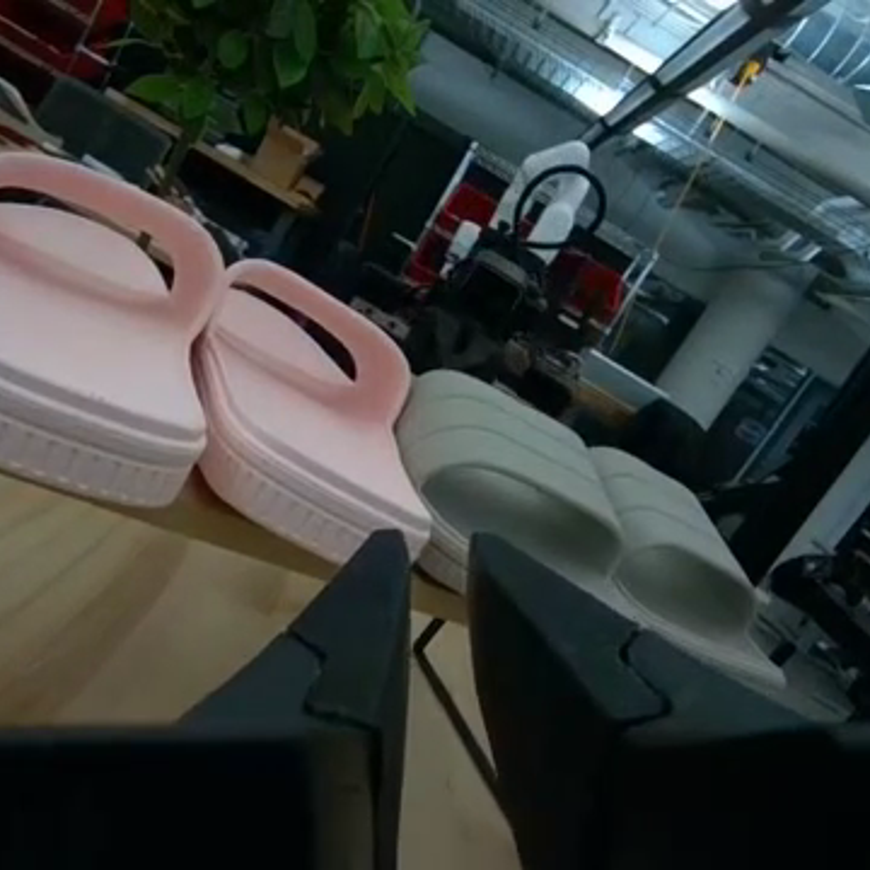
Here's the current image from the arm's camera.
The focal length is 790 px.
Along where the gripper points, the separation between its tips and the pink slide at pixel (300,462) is 5.7 inches.
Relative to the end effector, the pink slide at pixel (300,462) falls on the left.
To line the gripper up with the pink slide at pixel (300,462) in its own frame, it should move 1.3 inches left and 1.5 inches down.
